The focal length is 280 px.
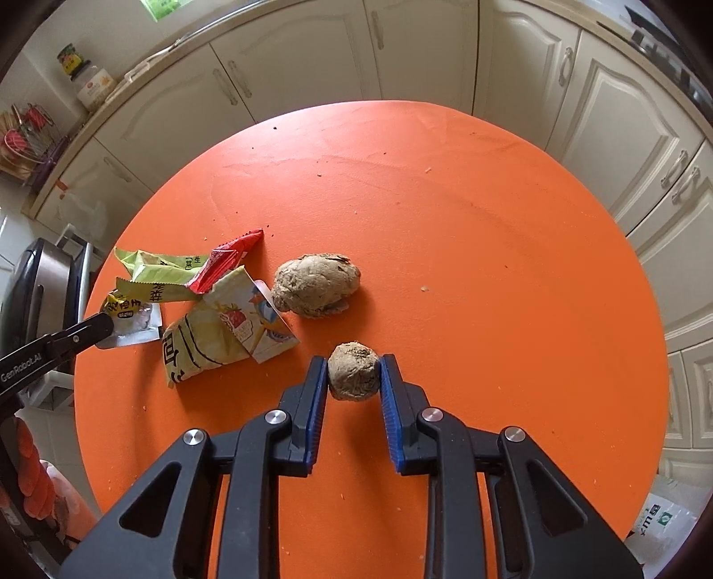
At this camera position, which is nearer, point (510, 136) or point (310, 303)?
point (310, 303)

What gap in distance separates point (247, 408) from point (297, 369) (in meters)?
0.039

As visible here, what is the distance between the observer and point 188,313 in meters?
0.141

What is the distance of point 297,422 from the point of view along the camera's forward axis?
0.076 metres

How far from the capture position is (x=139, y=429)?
0.149m

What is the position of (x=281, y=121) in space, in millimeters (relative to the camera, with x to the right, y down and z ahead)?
(-67, -167, 225)

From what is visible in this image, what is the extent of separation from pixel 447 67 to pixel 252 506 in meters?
1.149

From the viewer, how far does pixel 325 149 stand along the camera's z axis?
0.640 feet

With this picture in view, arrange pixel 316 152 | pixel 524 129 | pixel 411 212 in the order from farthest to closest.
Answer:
pixel 524 129, pixel 316 152, pixel 411 212

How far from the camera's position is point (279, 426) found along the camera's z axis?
73 millimetres

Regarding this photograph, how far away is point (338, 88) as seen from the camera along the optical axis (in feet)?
2.339

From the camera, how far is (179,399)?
0.150 m

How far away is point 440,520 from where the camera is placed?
0.041 meters

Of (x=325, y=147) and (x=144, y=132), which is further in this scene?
(x=144, y=132)

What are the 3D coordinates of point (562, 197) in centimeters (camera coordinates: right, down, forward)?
(14.9, -6.7, 14.2)

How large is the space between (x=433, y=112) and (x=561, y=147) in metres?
0.784

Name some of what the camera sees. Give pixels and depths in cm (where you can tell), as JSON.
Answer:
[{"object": "white bag", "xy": [664, 530]}, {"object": "yellow wrapper", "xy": [205, 352], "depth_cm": 13.6}, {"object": "small brown crumpled ball", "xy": [354, 374], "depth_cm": 10.6}, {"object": "table", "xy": [468, 245], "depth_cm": 14.5}]

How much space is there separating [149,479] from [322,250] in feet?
0.474
